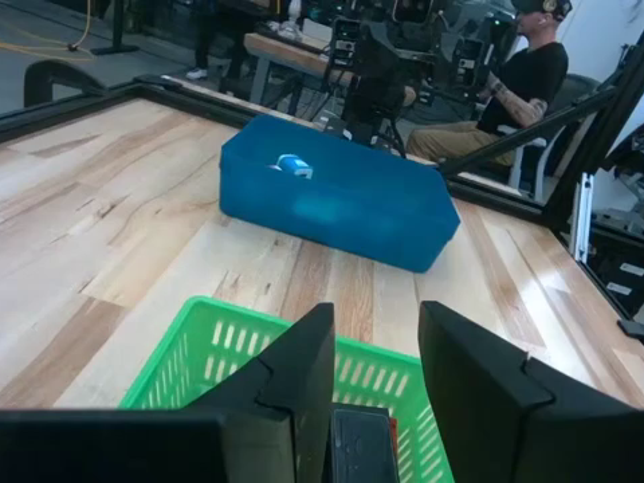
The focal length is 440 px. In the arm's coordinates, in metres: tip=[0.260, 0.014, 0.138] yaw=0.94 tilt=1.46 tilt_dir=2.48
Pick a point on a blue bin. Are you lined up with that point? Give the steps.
Blue bin: pixel (373, 208)
Going straight down, the gripper lands: below the picture
Offset right in the picture ≈ 0.047 m
Offset up in the picture ≈ 0.326 m
Picture right, in the arm's axes = (cos(yaw), sin(yaw)) = (cos(0.94), sin(0.94)) = (0.590, 0.808)
Picture up, in the arm's axes = (-sin(yaw), cos(yaw)) = (-0.808, 0.590)
Move = offset right * picture right + offset up * picture up = 0.047 * (0.590, 0.808) + 0.326 * (-0.808, 0.590) = (-0.236, 0.230) m
Goal = tip + move = (0.260, 0.014) + (-0.236, 0.230) = (0.024, 0.244) m
Distance to move = sqrt((-0.236)^2 + 0.230^2) = 0.330 m
Lined up (within 0.02 m)? 0.330 >= 0.02, so no
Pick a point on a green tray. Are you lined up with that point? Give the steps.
Green tray: pixel (219, 334)
Going straight down, the gripper lands: below the picture
Offset right in the picture ≈ -0.054 m
Offset up in the picture ≈ 0.116 m
Picture right, in the arm's axes = (cos(yaw), sin(yaw)) = (cos(0.94), sin(0.94)) = (0.590, 0.808)
Picture up, in the arm's axes = (-sin(yaw), cos(yaw)) = (-0.808, 0.590)
Move = offset right * picture right + offset up * picture up = -0.054 * (0.590, 0.808) + 0.116 * (-0.808, 0.590) = (-0.126, 0.025) m
Goal = tip + move = (0.260, 0.014) + (-0.126, 0.025) = (0.134, 0.039) m
Distance to move = sqrt((-0.126)^2 + 0.025^2) = 0.128 m
Lined up (within 0.02 m)? 0.128 >= 0.02, so no
